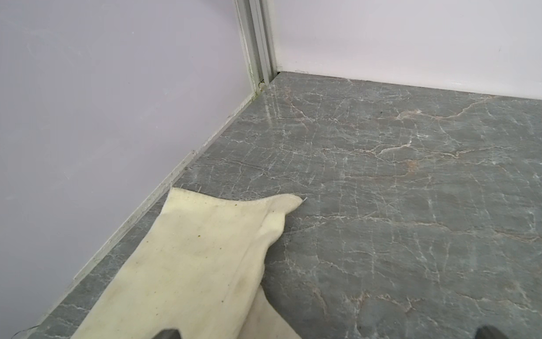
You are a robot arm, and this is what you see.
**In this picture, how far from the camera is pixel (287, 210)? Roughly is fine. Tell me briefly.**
Roughly 23 centimeters from the viewpoint.

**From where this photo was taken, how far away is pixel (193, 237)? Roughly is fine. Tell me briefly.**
25 centimeters.

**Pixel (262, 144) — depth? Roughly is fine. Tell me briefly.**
Depth: 34 centimeters.

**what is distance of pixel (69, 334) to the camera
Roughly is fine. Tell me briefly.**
22 centimeters or so.

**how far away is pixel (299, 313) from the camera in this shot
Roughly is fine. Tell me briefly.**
19 centimeters.

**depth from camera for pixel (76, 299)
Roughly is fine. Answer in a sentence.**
I'd say 24 centimeters.

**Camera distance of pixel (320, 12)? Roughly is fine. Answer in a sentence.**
I'd estimate 42 centimeters.

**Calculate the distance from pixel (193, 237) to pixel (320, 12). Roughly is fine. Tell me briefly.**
Around 34 centimeters.

